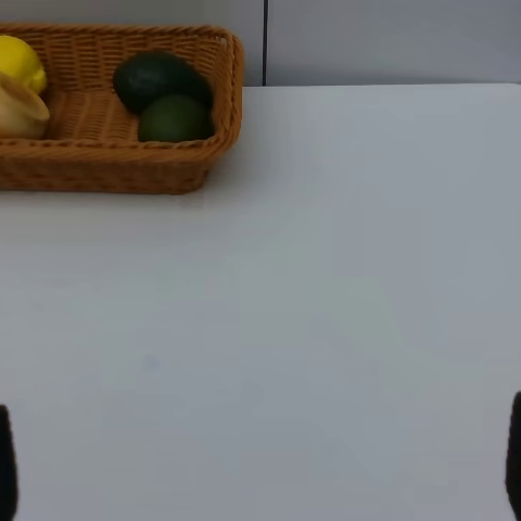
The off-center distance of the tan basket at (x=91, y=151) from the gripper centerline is 0.115 metres to the left.
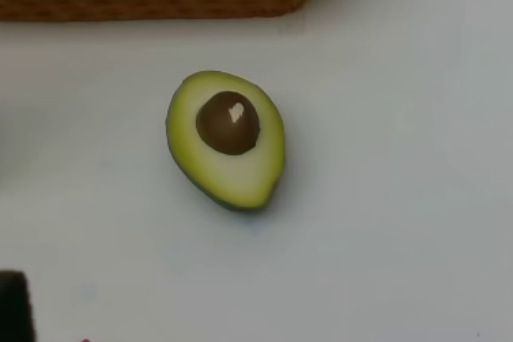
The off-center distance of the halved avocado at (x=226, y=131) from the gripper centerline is 0.052 metres to the left.
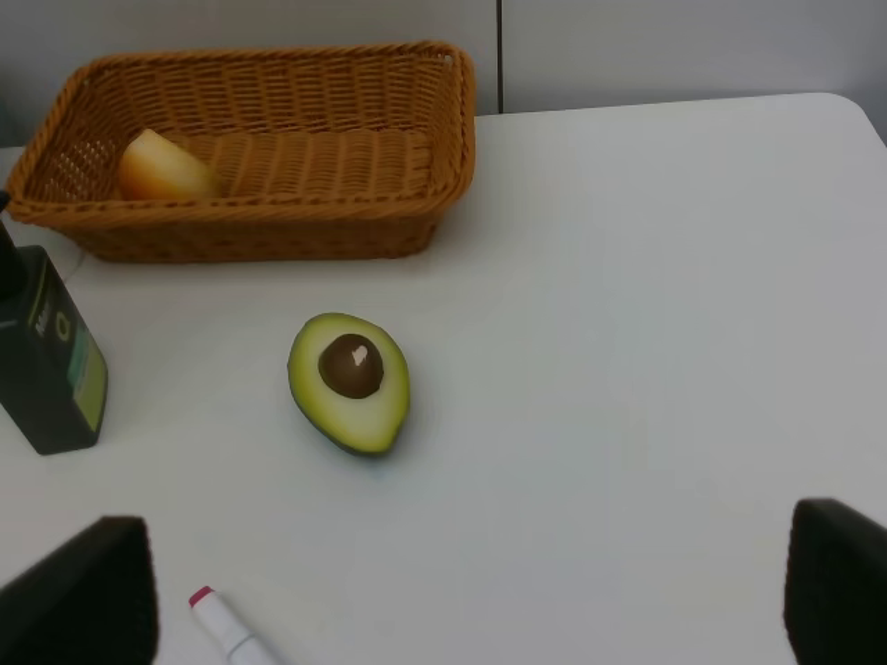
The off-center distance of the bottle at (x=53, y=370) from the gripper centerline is 0.199 metres to the left.
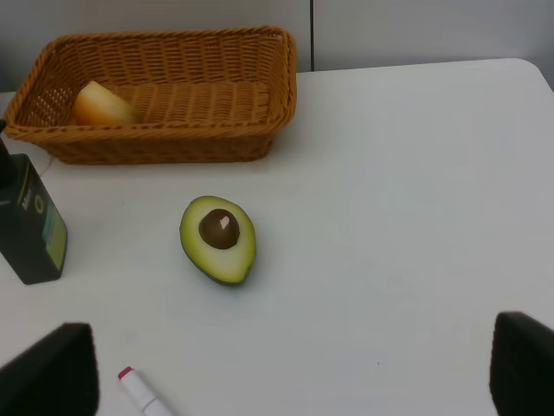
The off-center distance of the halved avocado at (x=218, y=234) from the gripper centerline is 0.052 metres to the left.
